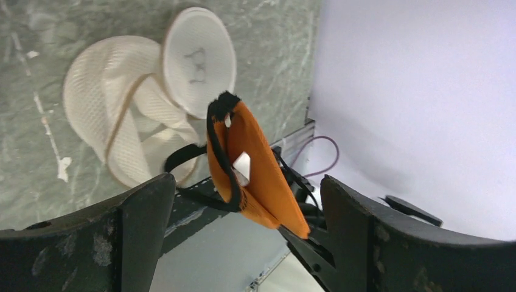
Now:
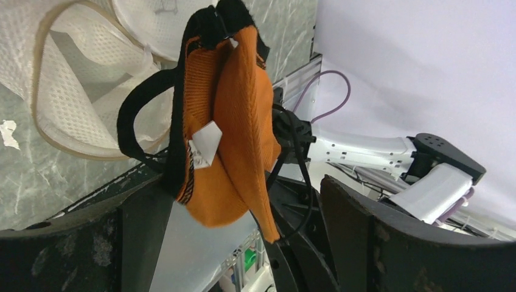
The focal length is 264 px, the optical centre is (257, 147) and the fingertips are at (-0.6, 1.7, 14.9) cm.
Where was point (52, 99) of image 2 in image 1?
[118, 145]
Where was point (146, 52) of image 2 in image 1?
[181, 111]
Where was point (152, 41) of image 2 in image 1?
[186, 103]
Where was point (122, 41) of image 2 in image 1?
[165, 101]
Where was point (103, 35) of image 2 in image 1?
[153, 97]
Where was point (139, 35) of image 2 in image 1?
[177, 98]
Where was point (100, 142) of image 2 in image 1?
[142, 180]
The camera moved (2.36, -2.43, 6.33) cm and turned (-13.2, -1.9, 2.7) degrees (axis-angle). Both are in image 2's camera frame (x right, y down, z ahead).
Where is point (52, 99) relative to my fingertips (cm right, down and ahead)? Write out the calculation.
Same point in image 1: (118, 145)
Lens distortion: small
Corrected for the turn = (118, 145) rotated by (13.2, 1.9, -2.7) degrees = (124, 90)
Disparity in x = 124 - 52 = 72 px
Pixels from centre = 124 - 257 = -133 px
Depth = (focal length * move right - pixels from centre * move ahead) / disparity = (264 * 2.36 - (-133) * 6.33) / 72 = (623.04 - (-841.89)) / 72 = 1464.93 / 72 = 20.3 cm
Right of the camera ≈ -16.0 cm
Down from the camera ≈ -3.8 cm
From the fingertips = (right, down, depth) - fingertips = (-16.0, -3.8, 20.3) - (-0.6, 1.7, 14.9) = (-15.4, -5.5, 5.4) cm
Between the fingers? no
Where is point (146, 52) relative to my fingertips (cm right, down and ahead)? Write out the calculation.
Same point in image 1: (181, 111)
Lens distortion: small
Corrected for the turn = (181, 111) rotated by (13.2, 1.9, -2.7) degrees = (183, 50)
Disparity in x = 183 - 146 = 37 px
Pixels from centre = 183 - 257 = -74 px
Depth = (focal length * move right - pixels from centre * move ahead) / disparity = (264 * 2.36 - (-74) * 6.33) / 37 = (623.04 - (-468.42)) / 37 = 1091.46 / 37 = 29.5 cm
Right of the camera = (x - centre x) * depth / focal length = (146 - 257) * 29.5 / 264 = -12.4 cm
Down from the camera = (y - centre y) * depth / focal length = (52 - 147) * 29.5 / 264 = -10.6 cm
From the fingertips = (right, down, depth) - fingertips = (-12.4, -10.6, 29.5) - (-0.6, 1.7, 14.9) = (-11.8, -12.3, 14.6) cm
Between the fingers? no
